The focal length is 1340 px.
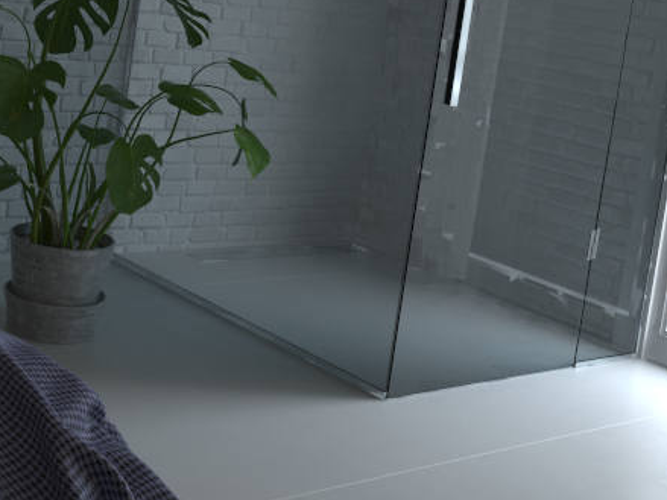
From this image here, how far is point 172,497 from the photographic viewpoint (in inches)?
71.6

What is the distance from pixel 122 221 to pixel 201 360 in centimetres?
97

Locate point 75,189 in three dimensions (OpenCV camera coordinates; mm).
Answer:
(-893, -202, 4640)

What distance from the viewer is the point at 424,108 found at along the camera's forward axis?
3.67 metres

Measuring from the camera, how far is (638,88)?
4.31 metres

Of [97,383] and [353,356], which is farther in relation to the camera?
[353,356]

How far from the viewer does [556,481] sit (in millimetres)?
3514

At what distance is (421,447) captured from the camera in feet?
11.7

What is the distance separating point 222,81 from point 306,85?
391mm

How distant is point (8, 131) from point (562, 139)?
1.70 meters

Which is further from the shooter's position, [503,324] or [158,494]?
[503,324]

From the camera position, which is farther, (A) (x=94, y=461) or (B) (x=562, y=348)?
(B) (x=562, y=348)

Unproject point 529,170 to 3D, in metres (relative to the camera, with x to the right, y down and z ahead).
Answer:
(0.57, -0.24, 4.03)

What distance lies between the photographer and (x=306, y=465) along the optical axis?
10.9 ft

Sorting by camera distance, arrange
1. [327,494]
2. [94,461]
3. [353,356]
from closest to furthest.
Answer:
1. [94,461]
2. [327,494]
3. [353,356]

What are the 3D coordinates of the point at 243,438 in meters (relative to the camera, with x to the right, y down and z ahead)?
(-0.22, 0.45, 3.41)

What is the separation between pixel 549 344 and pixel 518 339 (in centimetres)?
16

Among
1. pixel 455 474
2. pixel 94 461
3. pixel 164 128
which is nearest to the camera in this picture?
pixel 94 461

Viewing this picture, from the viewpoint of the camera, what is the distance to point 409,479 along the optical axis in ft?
11.0

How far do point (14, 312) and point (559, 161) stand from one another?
5.46 ft

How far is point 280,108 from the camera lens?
161 inches

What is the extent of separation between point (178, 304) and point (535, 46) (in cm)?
140

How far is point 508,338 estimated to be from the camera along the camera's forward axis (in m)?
4.16
